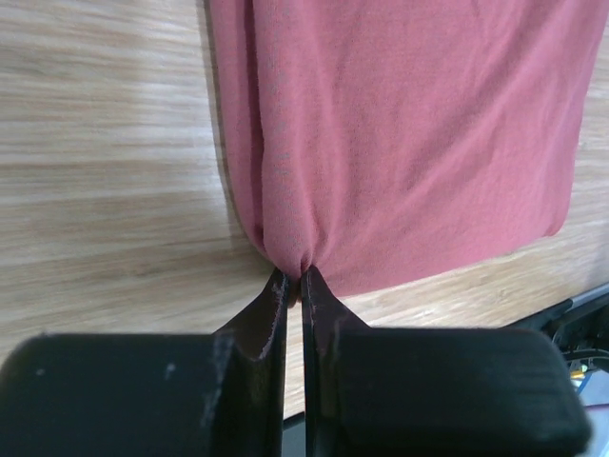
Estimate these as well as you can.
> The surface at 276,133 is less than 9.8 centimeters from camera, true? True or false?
false
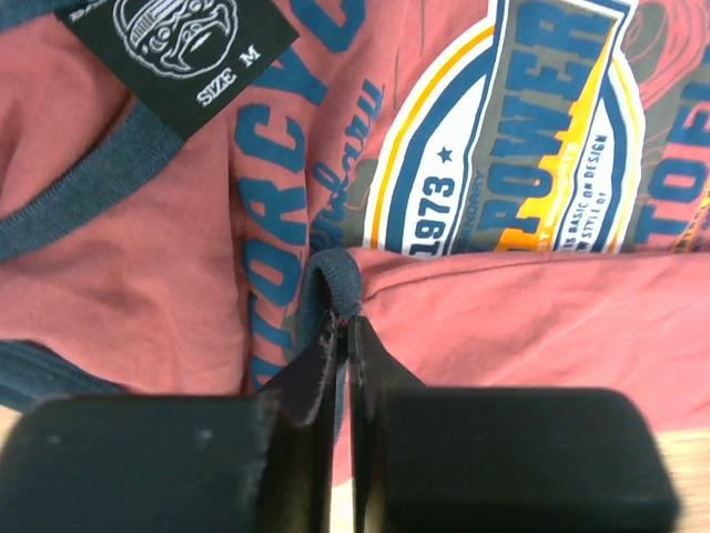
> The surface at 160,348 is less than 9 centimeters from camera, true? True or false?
false
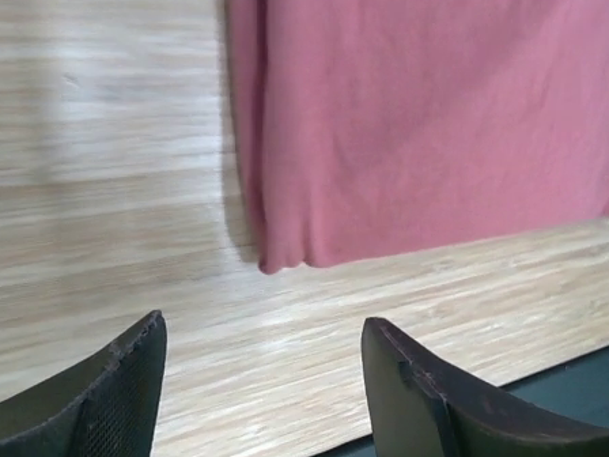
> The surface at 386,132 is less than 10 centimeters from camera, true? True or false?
false
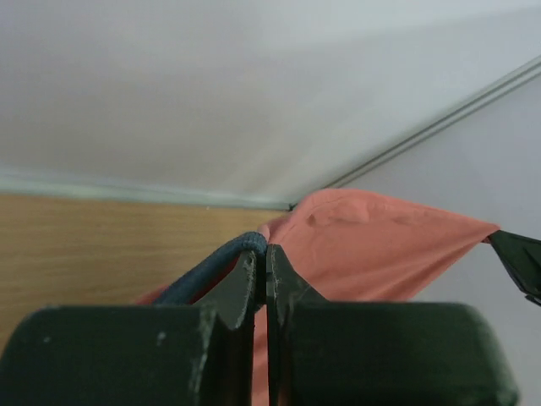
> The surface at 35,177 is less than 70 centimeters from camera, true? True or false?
true
